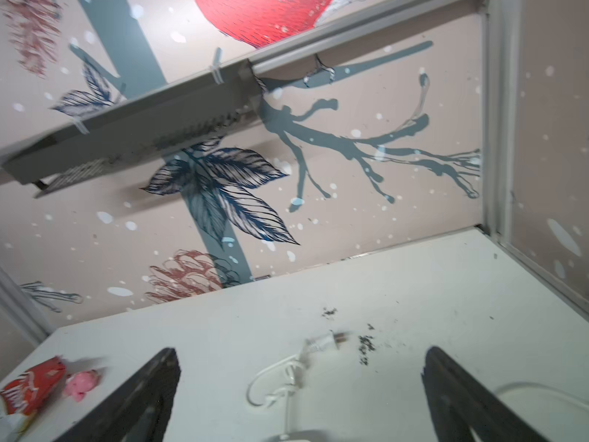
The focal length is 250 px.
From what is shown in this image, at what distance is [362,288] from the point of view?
481 mm

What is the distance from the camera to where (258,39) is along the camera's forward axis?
1.464ft

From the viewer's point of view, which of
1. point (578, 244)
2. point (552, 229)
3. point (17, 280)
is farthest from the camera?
point (17, 280)

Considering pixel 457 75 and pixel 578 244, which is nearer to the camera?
pixel 578 244

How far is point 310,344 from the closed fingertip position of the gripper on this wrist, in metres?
0.347

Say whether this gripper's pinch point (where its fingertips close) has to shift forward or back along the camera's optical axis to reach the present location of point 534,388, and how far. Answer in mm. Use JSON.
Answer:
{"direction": "forward", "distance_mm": 175}

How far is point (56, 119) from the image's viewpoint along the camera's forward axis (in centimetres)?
52.3

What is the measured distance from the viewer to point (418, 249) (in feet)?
1.716

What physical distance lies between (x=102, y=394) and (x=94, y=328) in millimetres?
262

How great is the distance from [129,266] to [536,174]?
895 millimetres

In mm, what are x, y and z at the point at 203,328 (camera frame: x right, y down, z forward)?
(-190, 211, 531)

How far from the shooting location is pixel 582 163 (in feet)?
1.051

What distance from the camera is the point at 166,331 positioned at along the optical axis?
0.560 meters

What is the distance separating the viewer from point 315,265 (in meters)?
0.625

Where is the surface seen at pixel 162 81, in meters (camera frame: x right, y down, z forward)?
(-0.256, -0.254, 0.486)

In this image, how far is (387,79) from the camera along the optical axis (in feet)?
1.495

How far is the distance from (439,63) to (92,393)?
848mm

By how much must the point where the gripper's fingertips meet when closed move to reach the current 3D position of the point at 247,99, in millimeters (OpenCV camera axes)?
(-66, -208, 252)

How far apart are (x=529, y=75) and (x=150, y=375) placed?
22.19 inches

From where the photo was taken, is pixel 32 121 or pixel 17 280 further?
pixel 17 280

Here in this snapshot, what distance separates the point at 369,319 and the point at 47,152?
0.548 metres

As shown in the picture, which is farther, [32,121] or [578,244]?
[32,121]

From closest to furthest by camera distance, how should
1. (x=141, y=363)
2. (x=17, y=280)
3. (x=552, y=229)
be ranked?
1. (x=552, y=229)
2. (x=141, y=363)
3. (x=17, y=280)

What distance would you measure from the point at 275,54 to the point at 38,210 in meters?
0.653

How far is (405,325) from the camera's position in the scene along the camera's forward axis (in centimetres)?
38.6

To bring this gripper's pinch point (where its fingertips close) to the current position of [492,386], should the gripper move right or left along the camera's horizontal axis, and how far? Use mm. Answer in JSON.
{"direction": "right", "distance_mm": 229}

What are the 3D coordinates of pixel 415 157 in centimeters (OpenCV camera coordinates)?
(25.4, -12.5, 50.9)
